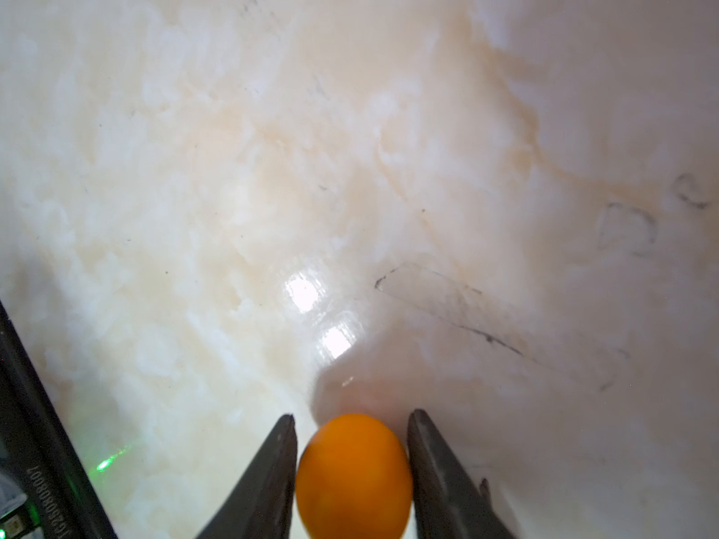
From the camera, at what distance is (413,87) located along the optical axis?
91 mm

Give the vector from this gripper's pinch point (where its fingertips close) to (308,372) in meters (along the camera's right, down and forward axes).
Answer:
(-0.015, -0.013, 0.012)

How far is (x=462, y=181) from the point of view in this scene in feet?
0.294

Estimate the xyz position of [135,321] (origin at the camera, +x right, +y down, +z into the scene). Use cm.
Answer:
(-9.5, 2.0, 12.7)

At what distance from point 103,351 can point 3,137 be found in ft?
0.365

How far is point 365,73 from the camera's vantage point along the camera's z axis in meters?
0.094

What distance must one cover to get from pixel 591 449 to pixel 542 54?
0.103 meters

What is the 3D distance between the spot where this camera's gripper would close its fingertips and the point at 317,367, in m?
0.021

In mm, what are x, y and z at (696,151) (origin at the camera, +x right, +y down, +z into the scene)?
(83, -28, 76)

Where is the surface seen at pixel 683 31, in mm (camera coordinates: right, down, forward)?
(80, -55, 74)

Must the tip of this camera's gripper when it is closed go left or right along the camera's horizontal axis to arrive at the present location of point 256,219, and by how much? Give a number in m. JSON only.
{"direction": "left", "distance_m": 0.034}

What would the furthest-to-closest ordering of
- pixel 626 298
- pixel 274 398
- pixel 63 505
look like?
pixel 63 505, pixel 274 398, pixel 626 298

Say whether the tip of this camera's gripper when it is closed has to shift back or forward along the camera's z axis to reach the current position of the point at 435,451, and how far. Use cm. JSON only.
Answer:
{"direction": "back", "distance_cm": 2.0}

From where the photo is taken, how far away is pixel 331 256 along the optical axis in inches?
4.02

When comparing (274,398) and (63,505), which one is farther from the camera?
(63,505)

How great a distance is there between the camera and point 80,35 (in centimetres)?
12.2

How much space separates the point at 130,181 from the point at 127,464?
0.116m

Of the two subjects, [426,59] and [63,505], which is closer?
[426,59]

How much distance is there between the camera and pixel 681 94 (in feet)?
0.247

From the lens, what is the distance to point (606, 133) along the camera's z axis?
80 mm

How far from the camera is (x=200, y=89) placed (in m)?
0.110

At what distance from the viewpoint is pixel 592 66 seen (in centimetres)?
7.9

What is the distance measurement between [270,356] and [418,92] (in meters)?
0.097

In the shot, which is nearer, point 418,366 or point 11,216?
point 418,366

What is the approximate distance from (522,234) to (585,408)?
0.048 m

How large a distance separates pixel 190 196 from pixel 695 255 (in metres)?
0.156

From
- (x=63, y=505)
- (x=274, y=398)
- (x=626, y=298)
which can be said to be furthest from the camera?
(x=63, y=505)
